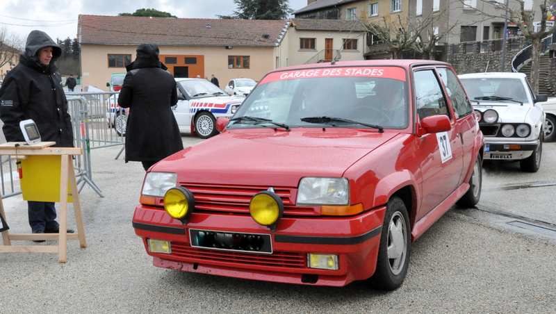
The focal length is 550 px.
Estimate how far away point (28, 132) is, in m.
4.66
